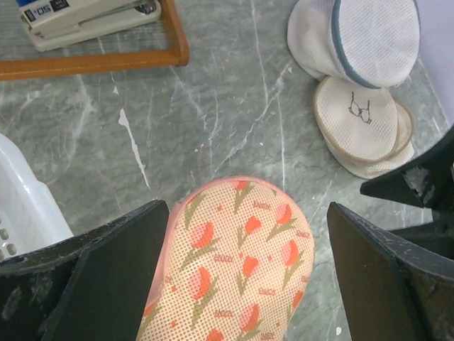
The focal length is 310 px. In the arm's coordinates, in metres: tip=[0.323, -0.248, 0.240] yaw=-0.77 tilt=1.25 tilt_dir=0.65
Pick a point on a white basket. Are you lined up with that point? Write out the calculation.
White basket: at (12, 222)
Where the gripper would land, going straight down: (178, 241)
Offset right in the image ≈ -0.150 m
Offset up in the image ≈ 0.013 m
Image right, in the arm's axes = (cos(yaw), sin(yaw)) = (cos(-0.77), sin(-0.77)) = (0.718, -0.696)
Image up, in the arm's axes = (-sin(yaw), cos(yaw)) = (0.696, 0.718)
Move = offset right * image right + offset up * image up = -0.150 * (0.718, -0.696) + 0.013 * (0.696, 0.718) = (-0.099, 0.114) m
New position = tip + move = (0.323, -0.248) + (-0.099, 0.114) = (0.224, -0.134) m
Distance to move = sqrt((-0.099)^2 + 0.114^2) = 0.151 m
Lined up (within 0.02 m)? 0.151 >= 0.02, so no
